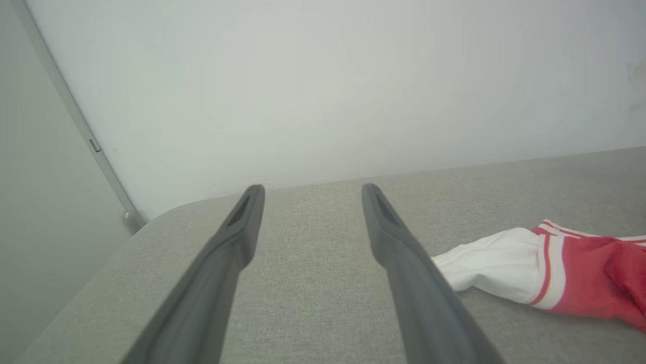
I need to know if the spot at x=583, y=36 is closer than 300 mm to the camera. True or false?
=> False.
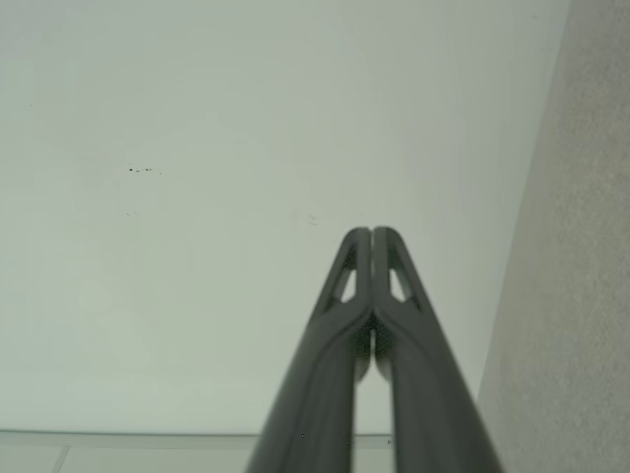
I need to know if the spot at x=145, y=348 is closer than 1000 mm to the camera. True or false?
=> True.
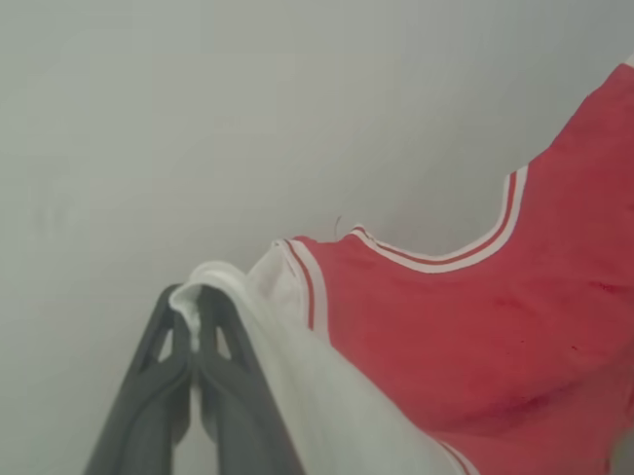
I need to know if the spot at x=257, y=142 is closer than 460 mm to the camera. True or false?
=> True.
